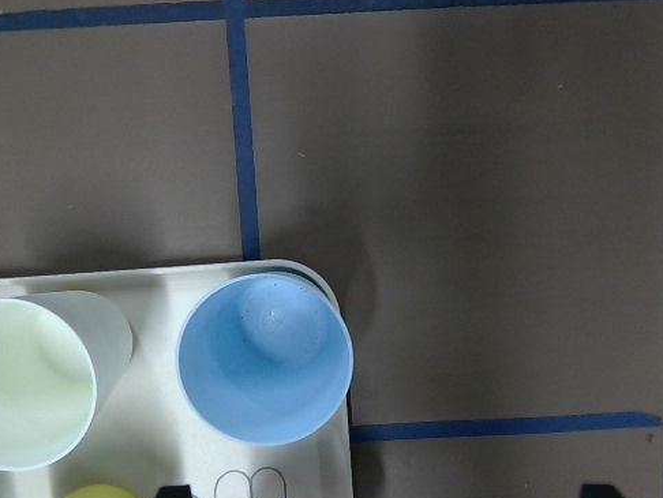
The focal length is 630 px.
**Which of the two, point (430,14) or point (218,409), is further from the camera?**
Point (430,14) is more distant.

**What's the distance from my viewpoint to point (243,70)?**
It's roughly 34 centimeters from the lens.

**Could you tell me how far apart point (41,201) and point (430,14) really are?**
Roughly 23 centimeters in a straight line.

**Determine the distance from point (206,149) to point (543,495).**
About 28 centimeters, straight-line.

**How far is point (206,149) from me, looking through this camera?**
About 34 centimeters from the camera.

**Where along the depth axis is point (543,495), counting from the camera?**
Estimated at 36 centimeters.

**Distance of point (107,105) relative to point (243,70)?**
The distance is about 8 centimeters.

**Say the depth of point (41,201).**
Roughly 35 centimeters.

